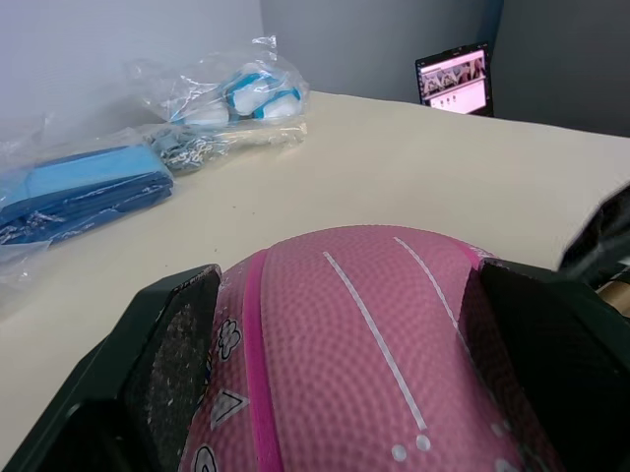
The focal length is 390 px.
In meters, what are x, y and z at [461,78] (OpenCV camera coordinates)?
(0.367, -0.366, 0.921)

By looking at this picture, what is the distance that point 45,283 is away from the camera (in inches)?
12.96

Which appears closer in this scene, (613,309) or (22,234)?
(613,309)

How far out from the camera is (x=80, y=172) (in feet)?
1.34

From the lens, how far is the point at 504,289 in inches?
3.33

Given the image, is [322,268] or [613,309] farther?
[322,268]

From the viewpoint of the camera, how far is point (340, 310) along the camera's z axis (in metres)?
0.08

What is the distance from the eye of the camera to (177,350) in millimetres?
74

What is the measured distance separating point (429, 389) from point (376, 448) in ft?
0.05

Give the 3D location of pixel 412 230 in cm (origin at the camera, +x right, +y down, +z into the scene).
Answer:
(3.2, 0.0, 11.9)

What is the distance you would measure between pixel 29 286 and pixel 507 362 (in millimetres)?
375

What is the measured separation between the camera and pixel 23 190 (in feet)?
1.19

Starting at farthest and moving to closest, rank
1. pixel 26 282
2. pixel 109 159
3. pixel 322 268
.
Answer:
pixel 109 159 > pixel 26 282 > pixel 322 268

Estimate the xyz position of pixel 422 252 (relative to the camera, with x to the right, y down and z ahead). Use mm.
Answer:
(31, 6, 104)

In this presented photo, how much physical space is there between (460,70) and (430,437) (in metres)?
1.00

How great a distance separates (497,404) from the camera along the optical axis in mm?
76

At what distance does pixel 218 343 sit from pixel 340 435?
40mm

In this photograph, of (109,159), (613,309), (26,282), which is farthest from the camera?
(109,159)

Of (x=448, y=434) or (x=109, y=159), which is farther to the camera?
(x=109, y=159)

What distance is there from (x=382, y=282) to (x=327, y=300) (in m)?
0.01

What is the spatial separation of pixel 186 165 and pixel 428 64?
63.0 cm

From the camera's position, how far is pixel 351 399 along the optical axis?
6.8 cm

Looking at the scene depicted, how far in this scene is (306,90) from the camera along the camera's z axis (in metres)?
0.64
